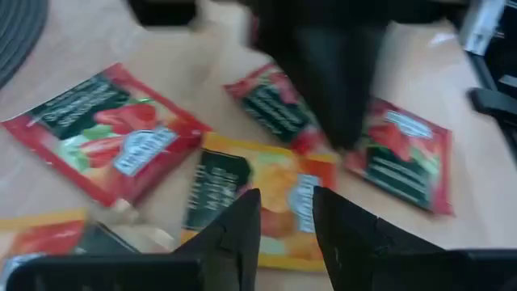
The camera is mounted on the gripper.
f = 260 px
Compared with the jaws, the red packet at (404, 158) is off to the right.
